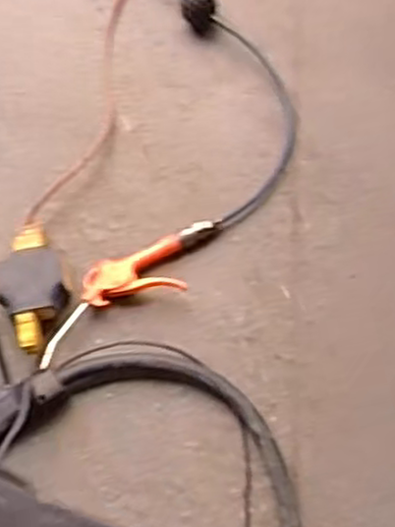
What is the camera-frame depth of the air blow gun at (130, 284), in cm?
92.0
